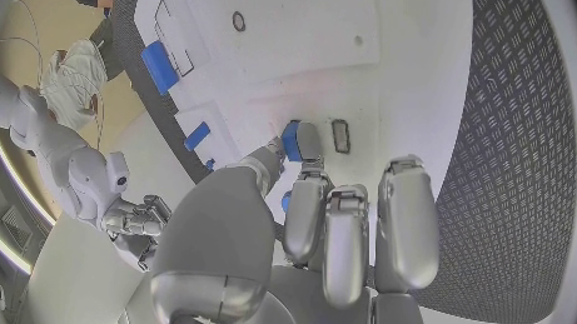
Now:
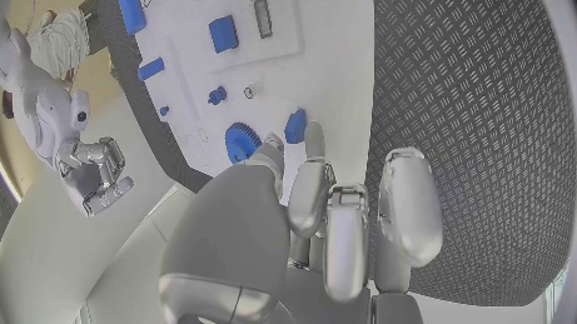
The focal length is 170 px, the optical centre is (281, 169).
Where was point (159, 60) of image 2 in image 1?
[204, 125]
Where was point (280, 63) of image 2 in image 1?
[354, 171]
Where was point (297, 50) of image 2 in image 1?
[374, 170]
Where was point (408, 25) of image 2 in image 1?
[473, 163]
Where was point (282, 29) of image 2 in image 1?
[361, 151]
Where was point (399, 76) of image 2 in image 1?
[455, 195]
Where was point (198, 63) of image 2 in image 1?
[254, 139]
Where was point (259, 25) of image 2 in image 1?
[337, 141]
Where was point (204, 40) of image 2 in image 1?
[263, 125]
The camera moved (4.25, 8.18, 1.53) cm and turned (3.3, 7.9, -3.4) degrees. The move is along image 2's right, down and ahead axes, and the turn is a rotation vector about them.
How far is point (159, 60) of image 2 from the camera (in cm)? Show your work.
Same point in image 1: (204, 125)
Lens distortion: too large to triangulate
Depth by eye ≈ 18.7 cm
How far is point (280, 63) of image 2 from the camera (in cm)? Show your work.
Same point in image 1: (354, 171)
Lens distortion: too large to triangulate
Depth by eye ≈ 12.9 cm
